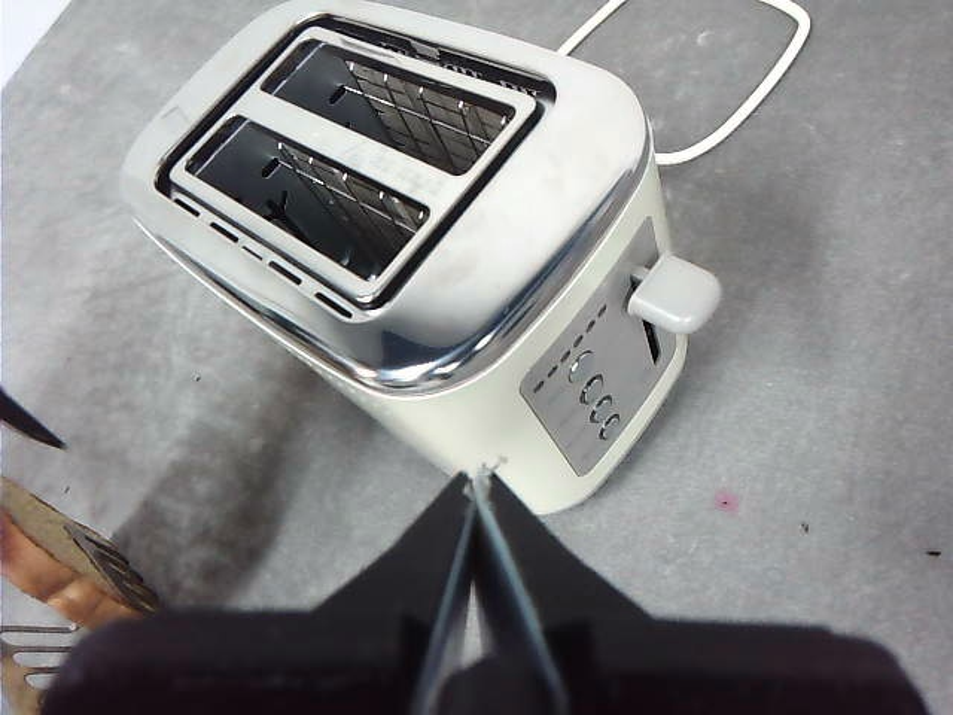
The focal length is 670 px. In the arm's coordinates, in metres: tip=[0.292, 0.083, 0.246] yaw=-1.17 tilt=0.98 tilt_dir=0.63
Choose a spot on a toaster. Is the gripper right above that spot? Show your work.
Toaster: pixel (445, 224)
Spot straight below the gripper: (641, 662)
Gap right in the picture ~ -0.032 m
Gap up in the picture ~ 0.120 m
Picture right, in the arm's axes = (cos(yaw), sin(yaw)) = (cos(-1.17), sin(-1.17)) = (0.390, -0.921)
Picture up, in the arm's axes = (-sin(yaw), cos(yaw)) = (0.921, 0.390)
Move = gap right * picture right + gap up * picture up = -0.032 * (0.390, -0.921) + 0.120 * (0.921, 0.390) = (0.098, 0.076) m
Goal = tip + move = (0.292, 0.083) + (0.098, 0.076) = (0.390, 0.159) m
Distance to move = sqrt(0.098**2 + 0.076**2) = 0.124 m
Lined up (within 0.02 m)? 0.124 >= 0.02, so no
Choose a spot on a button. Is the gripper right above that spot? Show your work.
Button: pixel (582, 367)
Spot straight below the gripper: (641, 662)
Gap right in the picture ~ 0.003 m
Gap up in the picture ~ 0.088 m
Picture right, in the arm's axes = (cos(yaw), sin(yaw)) = (cos(-1.17), sin(-1.17)) = (0.390, -0.921)
Picture up, in the arm's axes = (-sin(yaw), cos(yaw)) = (0.921, 0.390)
Move = gap right * picture right + gap up * picture up = 0.003 * (0.390, -0.921) + 0.088 * (0.921, 0.390) = (0.082, 0.032) m
Goal = tip + move = (0.292, 0.083) + (0.082, 0.032) = (0.374, 0.115) m
Distance to move = sqrt(0.082**2 + 0.032**2) = 0.088 m
Lined up (within 0.02 m)? 0.088 >= 0.02, so no
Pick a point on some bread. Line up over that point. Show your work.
Bread: pixel (45, 560)
Spot straight below the gripper: (641, 662)
Gap right in the picture ~ -0.249 m
Gap up in the picture ~ 0.034 m
Picture right, in the arm's axes = (cos(yaw), sin(yaw)) = (cos(-1.17), sin(-1.17)) = (0.390, -0.921)
Picture up, in the arm's axes = (-sin(yaw), cos(yaw)) = (0.921, 0.390)
Move = gap right * picture right + gap up * picture up = -0.249 * (0.390, -0.921) + 0.034 * (0.921, 0.390) = (-0.066, 0.243) m
Goal = tip + move = (0.292, 0.083) + (-0.066, 0.243) = (0.226, 0.326) m
Distance to move = sqrt((-0.066)**2 + 0.243**2) = 0.252 m
Already lined up (within 0.02 m)? 0.252 >= 0.02, so no
